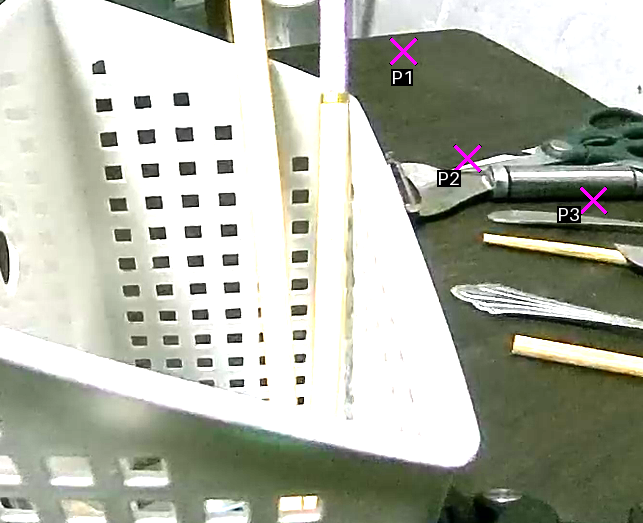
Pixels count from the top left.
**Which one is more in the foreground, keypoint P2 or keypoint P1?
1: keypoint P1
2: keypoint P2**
2

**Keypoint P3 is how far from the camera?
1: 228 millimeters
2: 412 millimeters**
2

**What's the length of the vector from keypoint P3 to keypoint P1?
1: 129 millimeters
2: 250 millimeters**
2

